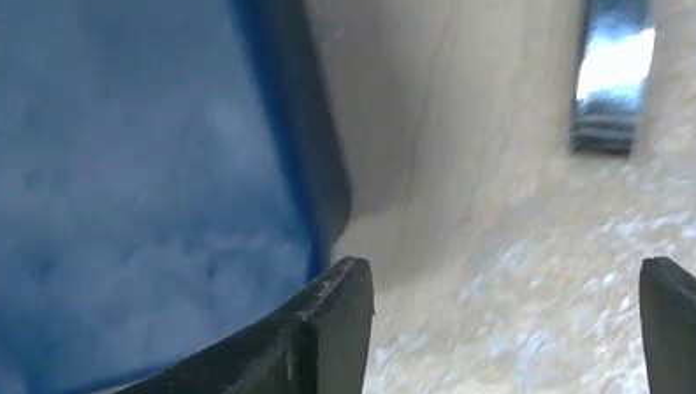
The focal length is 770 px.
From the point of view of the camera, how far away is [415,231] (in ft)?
0.852

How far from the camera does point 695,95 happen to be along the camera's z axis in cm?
24.2

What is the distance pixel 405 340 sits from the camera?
0.263 metres

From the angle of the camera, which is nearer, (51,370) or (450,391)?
(51,370)

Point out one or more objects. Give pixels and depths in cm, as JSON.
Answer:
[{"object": "blue box", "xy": [0, 78], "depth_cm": 20.6}]

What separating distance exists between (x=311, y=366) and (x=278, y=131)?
0.330 feet

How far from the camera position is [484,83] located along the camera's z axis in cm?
25.3

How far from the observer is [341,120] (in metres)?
0.262

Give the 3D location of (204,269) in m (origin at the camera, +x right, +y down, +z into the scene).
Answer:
(-0.034, 0.018, 0.202)

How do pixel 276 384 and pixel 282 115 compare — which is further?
pixel 282 115

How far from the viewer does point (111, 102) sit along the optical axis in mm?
202

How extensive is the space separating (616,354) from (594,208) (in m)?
0.051

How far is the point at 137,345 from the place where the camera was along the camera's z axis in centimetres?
20.6

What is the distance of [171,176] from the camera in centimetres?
20.1

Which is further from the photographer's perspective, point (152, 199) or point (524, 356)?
point (524, 356)

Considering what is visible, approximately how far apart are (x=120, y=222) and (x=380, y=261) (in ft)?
0.293

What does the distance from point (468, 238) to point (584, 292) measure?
0.145 ft

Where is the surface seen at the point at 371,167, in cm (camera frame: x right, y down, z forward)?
(0.9, -1.0, 26.1)
